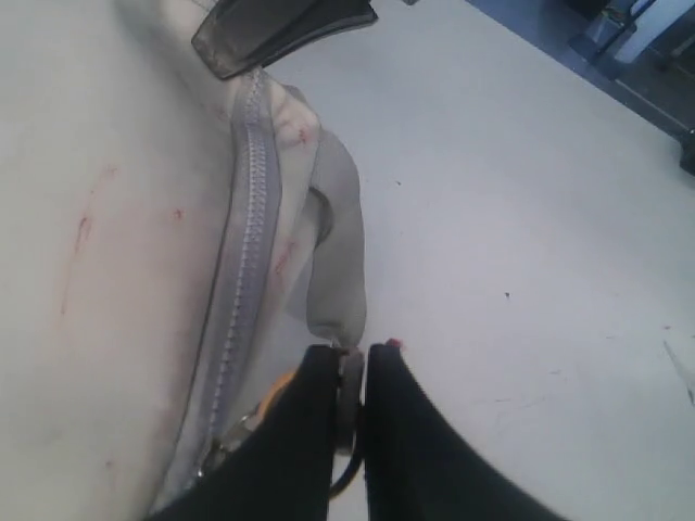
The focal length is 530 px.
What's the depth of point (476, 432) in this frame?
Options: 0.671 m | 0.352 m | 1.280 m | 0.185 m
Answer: 0.352 m
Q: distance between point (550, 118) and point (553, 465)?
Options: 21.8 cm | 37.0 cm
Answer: 37.0 cm
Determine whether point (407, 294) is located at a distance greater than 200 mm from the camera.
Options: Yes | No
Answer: Yes
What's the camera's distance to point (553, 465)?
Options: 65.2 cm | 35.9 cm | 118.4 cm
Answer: 35.9 cm
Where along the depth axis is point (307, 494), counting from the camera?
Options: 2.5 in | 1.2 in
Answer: 2.5 in
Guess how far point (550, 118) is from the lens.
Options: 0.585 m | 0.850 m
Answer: 0.585 m
